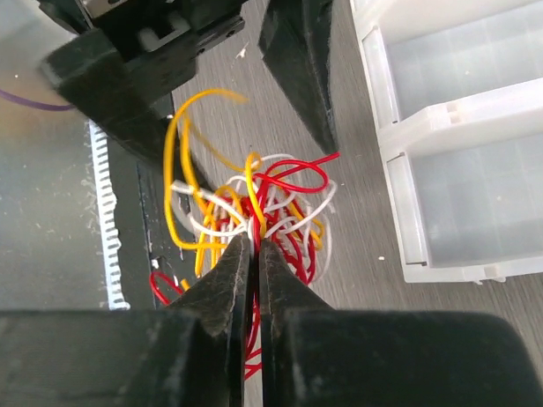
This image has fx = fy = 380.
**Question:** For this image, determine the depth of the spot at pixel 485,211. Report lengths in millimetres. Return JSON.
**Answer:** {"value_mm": 336}

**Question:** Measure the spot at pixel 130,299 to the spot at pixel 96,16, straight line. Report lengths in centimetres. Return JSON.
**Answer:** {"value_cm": 37.7}

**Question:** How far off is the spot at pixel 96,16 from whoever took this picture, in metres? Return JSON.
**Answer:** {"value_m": 0.124}

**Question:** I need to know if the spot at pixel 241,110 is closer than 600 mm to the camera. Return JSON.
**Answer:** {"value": true}

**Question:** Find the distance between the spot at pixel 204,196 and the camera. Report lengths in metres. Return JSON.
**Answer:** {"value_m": 0.168}

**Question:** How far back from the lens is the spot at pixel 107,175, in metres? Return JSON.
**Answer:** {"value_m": 0.479}

